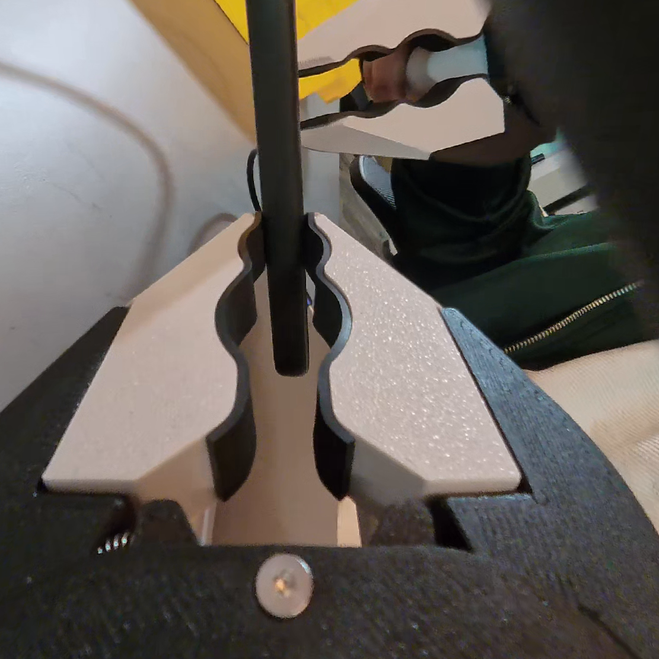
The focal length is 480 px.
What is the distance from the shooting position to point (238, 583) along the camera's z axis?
0.054 m

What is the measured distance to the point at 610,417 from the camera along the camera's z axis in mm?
308

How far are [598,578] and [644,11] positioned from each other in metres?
0.059

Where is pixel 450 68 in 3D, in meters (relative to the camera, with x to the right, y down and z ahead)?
(0.055, -0.121, 0.208)

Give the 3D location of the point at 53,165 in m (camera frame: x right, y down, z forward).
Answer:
(-0.096, -0.058, 0.151)

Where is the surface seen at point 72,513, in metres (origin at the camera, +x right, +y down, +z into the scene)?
(-0.033, 0.022, 0.062)

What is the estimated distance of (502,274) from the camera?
15.35 inches

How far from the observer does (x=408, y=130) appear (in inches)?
7.11

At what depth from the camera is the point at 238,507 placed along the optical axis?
174 millimetres

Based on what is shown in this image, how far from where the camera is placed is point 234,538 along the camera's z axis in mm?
166

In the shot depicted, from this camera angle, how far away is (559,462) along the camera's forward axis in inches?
2.87

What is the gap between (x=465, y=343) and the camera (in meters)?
0.090

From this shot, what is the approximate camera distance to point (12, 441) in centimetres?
6.8

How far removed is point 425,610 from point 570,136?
1.98 inches
